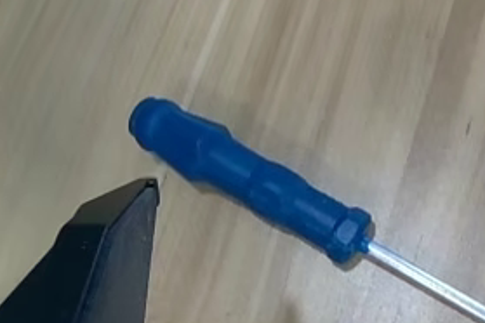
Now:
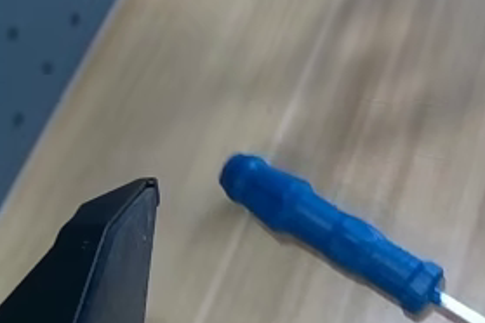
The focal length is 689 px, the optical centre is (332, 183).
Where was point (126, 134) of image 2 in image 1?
[31, 80]
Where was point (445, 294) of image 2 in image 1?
[374, 242]
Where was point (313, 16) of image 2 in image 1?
out of view
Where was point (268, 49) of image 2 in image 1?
out of view
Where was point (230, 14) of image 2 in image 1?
out of view
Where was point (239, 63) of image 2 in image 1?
out of view
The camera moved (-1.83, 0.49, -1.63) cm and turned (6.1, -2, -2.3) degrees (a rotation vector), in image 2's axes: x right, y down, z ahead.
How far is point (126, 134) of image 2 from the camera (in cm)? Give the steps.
Match in image 1: (31, 80)
Lens distortion: small
Corrected for the turn = (31, 80) rotated by (-6.1, 2, 2.3) degrees = (65, 144)
Shift in x = 65 - 126 = -61 px
Pixels from centre = 65 - 332 = -267 px
Depth = (focal length · move right - pixels from centre · move ahead) / shift = (689 · (-1.83) - (-267) · (-1.63)) / (-61) = (-1260.87 - 435.21) / (-61) = -1696.08 / (-61) = 27.8 cm
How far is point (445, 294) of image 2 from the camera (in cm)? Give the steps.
Match in image 1: (374, 242)
Lens distortion: small
Corrected for the turn = (374, 242) rotated by (-6.1, 2, 2.3) degrees = (395, 319)
Shift in x = 395 - 445 = -50 px
Pixels from centre = 395 - 332 = 63 px
Depth = (focal length · move right - pixels from centre · move ahead) / shift = (689 · (-1.83) - 63 · (-1.63)) / (-50) = (-1260.87 - (-102.69)) / (-50) = -1158.18 / (-50) = 23.2 cm
